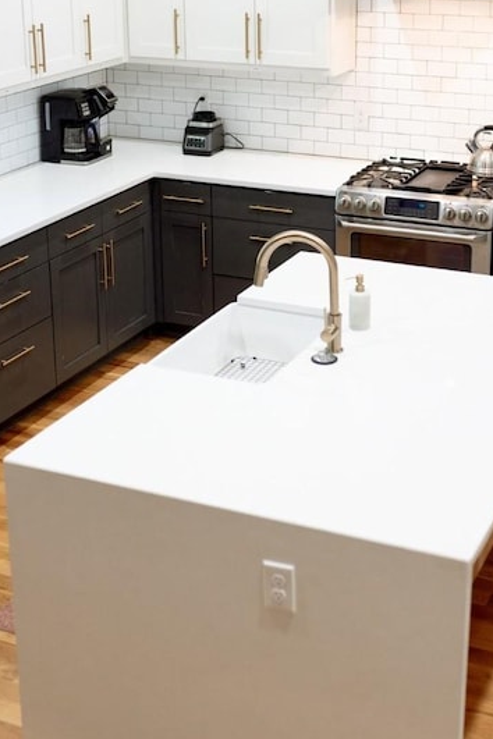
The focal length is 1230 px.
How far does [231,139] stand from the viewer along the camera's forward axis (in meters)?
6.44

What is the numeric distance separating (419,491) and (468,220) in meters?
2.63

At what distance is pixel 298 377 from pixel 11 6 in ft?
8.53

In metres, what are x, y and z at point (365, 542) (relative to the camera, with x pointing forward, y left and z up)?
(2.77, -0.27, -0.38)

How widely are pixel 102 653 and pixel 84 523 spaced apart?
373 mm

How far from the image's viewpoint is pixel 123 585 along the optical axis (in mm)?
3132

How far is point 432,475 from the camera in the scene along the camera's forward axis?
303cm

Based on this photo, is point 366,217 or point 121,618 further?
point 366,217

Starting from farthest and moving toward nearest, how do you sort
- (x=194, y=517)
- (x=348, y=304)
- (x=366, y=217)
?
(x=366, y=217) → (x=348, y=304) → (x=194, y=517)

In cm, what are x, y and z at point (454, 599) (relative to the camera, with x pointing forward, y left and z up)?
(273, -46, -50)

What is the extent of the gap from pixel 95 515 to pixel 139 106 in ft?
13.1

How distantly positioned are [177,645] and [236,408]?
2.12ft

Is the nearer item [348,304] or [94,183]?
[348,304]

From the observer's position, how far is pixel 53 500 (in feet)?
10.2

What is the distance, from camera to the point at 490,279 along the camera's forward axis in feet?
14.7

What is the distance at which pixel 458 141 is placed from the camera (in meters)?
5.97

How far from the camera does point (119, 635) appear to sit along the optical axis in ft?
10.5

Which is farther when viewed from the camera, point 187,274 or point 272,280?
point 187,274

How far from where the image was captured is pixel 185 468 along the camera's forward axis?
10.1ft

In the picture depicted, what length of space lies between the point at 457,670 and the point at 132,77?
4.55m

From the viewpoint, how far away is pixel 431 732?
2885mm

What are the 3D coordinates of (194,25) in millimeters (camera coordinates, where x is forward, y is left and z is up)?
(5946, 259, 1694)

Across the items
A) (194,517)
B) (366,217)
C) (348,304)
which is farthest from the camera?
(366,217)
